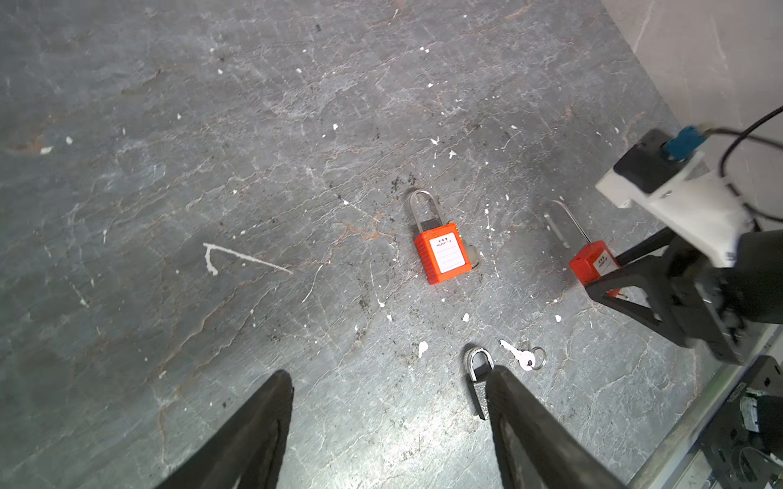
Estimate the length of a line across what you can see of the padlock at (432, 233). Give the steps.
Physical size ≈ 4.3 cm
Endpoints: (414, 241), (455, 225)
Size in the image = √((455 − 414)² + (241 − 225)²) = 44 px
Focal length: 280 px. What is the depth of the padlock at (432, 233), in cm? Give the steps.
Depth = focal length × physical size / size in the image = 280 × 4.3 / 44 = 27.4 cm
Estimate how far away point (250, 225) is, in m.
0.228
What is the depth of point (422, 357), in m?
0.238
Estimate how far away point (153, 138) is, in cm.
22.4
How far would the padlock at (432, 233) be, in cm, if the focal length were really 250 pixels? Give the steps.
Depth = focal length × physical size / size in the image = 250 × 4.3 / 44 = 24.4 cm
